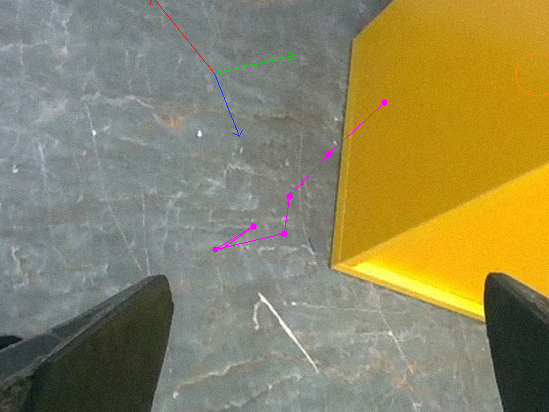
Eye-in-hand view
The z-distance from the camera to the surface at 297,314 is 38.4 cm.
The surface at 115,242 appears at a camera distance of 34.0 cm.
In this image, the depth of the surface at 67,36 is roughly 37.6 cm.
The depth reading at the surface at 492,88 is 31.4 cm.
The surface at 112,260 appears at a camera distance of 33.5 cm.
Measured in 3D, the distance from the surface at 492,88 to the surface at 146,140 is 22.7 cm.
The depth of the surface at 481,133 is 30.9 cm.
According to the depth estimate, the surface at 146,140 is 37.6 cm from the camera.
